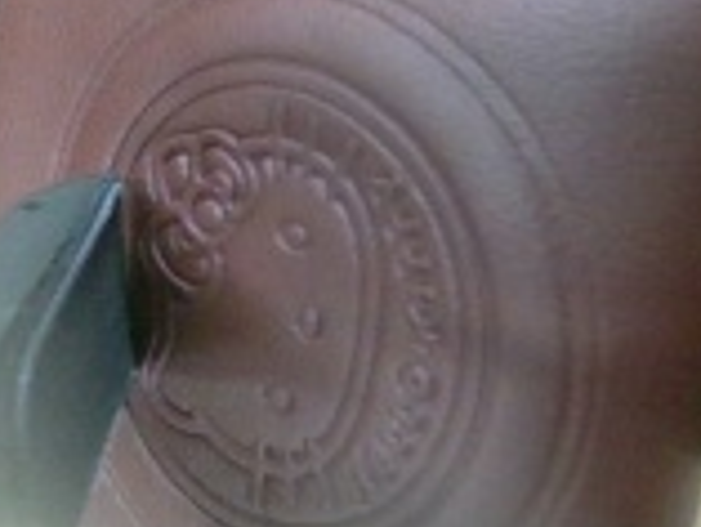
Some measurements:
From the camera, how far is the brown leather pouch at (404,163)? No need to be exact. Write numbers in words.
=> Eight centimetres.
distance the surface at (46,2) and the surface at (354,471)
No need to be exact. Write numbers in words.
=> Five centimetres.
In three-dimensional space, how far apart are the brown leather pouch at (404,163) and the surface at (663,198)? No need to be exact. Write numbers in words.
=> Two centimetres.
